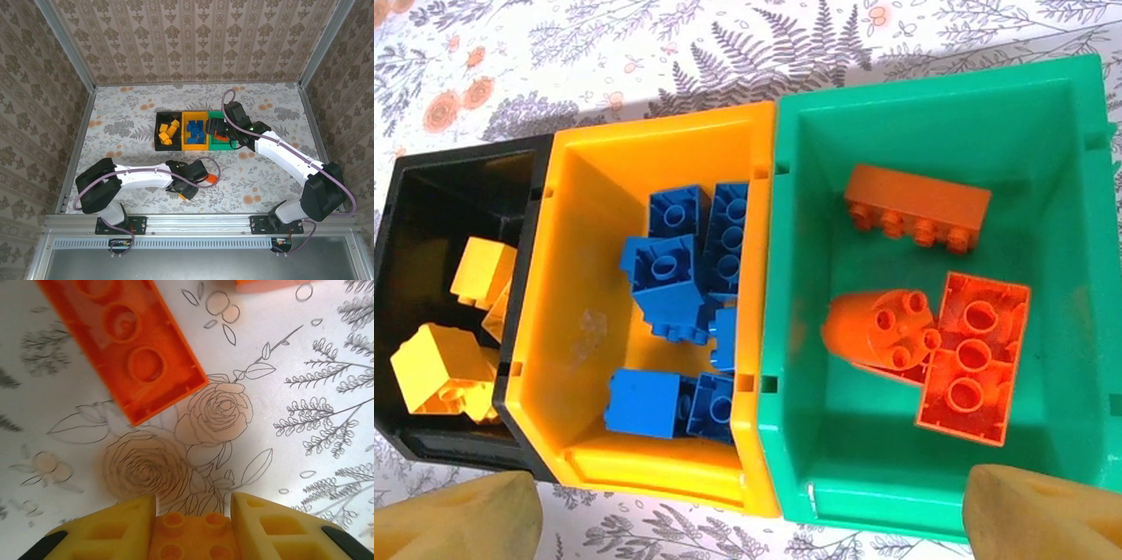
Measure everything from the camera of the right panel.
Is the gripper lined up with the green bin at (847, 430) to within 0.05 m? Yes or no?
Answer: no
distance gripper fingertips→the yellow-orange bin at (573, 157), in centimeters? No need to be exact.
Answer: 22 cm
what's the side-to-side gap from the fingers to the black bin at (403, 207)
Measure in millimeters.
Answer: left: 204 mm
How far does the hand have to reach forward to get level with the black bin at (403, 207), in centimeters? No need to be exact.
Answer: 23 cm
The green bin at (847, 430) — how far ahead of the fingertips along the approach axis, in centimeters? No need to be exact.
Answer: 13 cm
